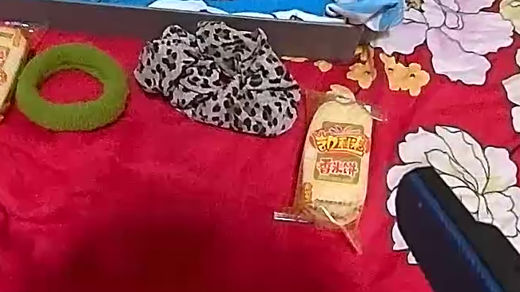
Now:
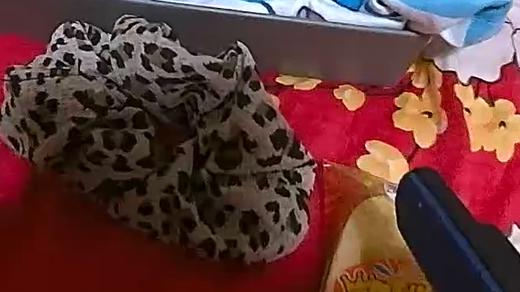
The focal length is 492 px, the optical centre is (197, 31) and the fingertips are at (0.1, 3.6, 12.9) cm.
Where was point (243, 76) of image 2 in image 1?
[261, 42]
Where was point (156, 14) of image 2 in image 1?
[218, 19]
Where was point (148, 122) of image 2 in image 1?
[216, 66]
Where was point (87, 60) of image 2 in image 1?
[185, 40]
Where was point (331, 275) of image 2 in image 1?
[308, 135]
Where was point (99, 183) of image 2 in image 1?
[194, 96]
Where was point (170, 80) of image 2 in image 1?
[227, 44]
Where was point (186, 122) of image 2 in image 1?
[234, 67]
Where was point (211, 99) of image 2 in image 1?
[247, 53]
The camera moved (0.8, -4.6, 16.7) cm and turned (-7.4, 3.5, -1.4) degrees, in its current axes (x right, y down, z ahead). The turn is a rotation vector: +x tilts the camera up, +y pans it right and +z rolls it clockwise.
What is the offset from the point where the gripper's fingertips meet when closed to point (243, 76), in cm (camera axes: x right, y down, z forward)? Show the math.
Match in image 1: (261, 42)
Lens distortion: small
Without the rotation = (261, 42) rotated by (7.4, -3.5, 1.4) degrees = (231, -20)
Disparity in y = -20 - 76 = -96 px
Pixels from centre = -20 - 31 = -51 px
Depth = (focal length · move down - pixels from centre · move ahead) / disparity = (492 · (-4.6) - (-51) · 16.7) / (-96) = (-2263.2 - (-851.7)) / (-96) = -1411.5 / (-96) = 14.7 cm
Right of the camera = (x - centre x) · depth / focal length = (243 - 197) · 14.7 / 492 = 1.4 cm
Down from the camera = (y - centre y) · depth / focal length = (76 - 31) · 14.7 / 492 = 1.3 cm
Offset = (right, down, depth) - fingertips = (1.4, 1.3, 14.7) - (0.1, 3.6, 12.9) = (1.3, -2.3, 1.8) cm
Between the fingers? no
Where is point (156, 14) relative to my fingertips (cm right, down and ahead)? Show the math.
Match in image 1: (218, 19)
Lens distortion: small
Without the rotation = (218, 19) rotated by (7.4, -3.5, 1.4) degrees = (189, -45)
Disparity in y = -45 - 14 = -59 px
Pixels from centre = -45 - 31 = -76 px
Depth = (focal length · move down - pixels from centre · move ahead) / disparity = (492 · (-4.6) - (-76) · 16.7) / (-59) = (-2263.2 - (-1269.2)) / (-59) = -994 / (-59) = 16.8 cm
Right of the camera = (x - centre x) · depth / focal length = (156 - 197) · 16.8 / 492 = -1.4 cm
Down from the camera = (y - centre y) · depth / focal length = (14 - 31) · 16.8 / 492 = -0.6 cm
Offset = (right, down, depth) - fingertips = (-1.4, -0.6, 16.8) - (0.1, 3.6, 12.9) = (-1.5, -4.2, 3.9) cm
Between the fingers? no
